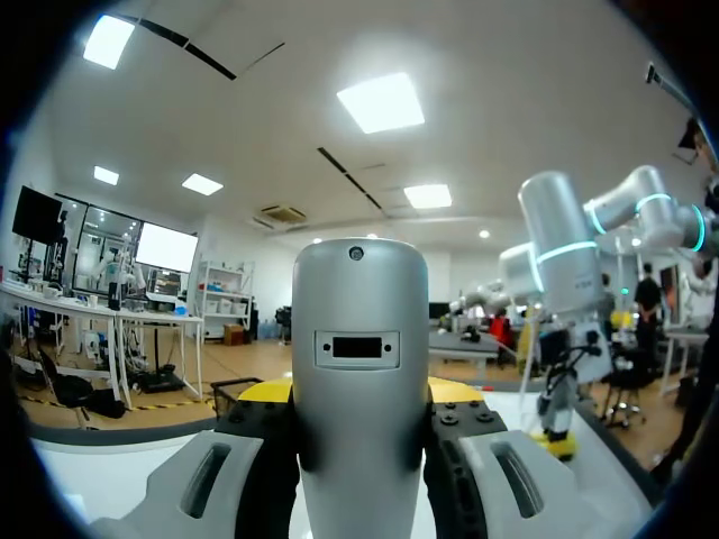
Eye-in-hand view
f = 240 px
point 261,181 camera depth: 3.02 m.
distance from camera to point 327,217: 4.37 m.
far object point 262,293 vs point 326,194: Point 262,293.
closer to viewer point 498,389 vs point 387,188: Point 498,389.
